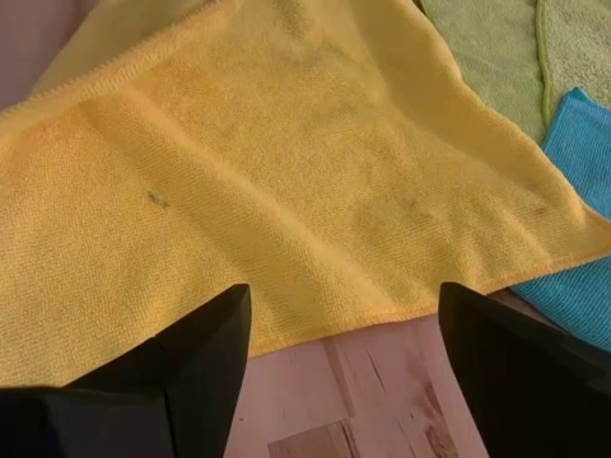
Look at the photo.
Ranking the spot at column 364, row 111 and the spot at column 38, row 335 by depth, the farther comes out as the spot at column 364, row 111.
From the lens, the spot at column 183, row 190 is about 0.236 meters away.
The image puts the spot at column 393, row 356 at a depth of 0.221 meters.
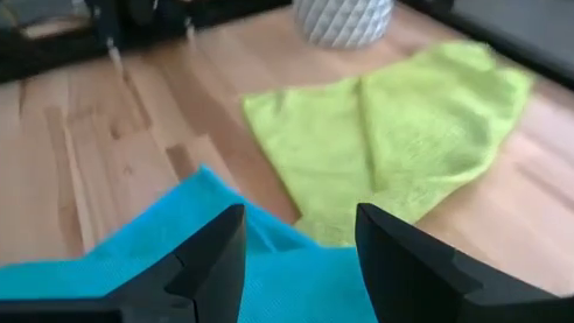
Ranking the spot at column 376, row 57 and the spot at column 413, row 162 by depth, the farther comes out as the spot at column 376, row 57.
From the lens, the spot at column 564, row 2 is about 2.431 meters away.
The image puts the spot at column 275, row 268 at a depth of 0.270 meters.
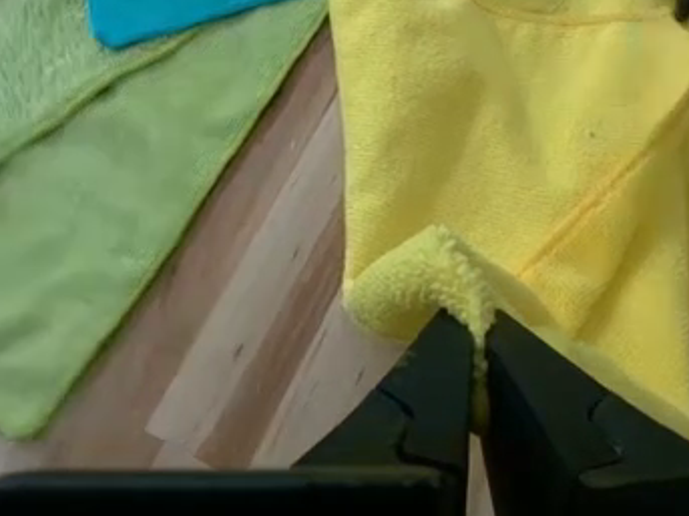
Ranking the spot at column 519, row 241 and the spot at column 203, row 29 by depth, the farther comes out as the spot at column 203, row 29.
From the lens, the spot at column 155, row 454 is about 0.238 meters away.
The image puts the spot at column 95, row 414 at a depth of 0.249 meters.
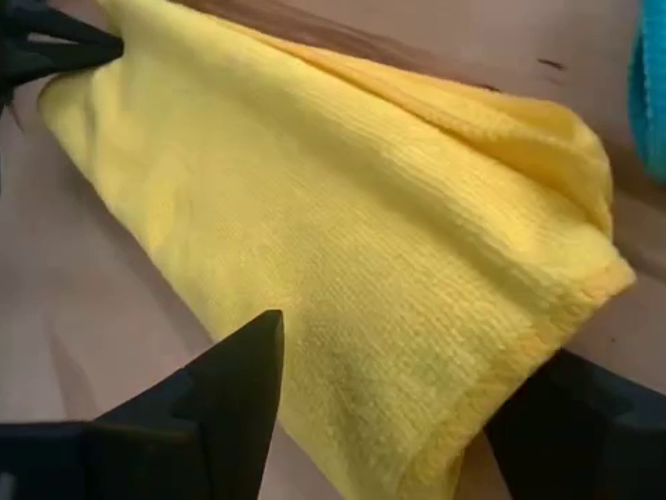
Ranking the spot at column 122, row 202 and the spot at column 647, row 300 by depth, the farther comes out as the spot at column 122, row 202.
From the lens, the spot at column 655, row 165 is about 0.083 meters away.
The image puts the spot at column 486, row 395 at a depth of 0.082 meters.
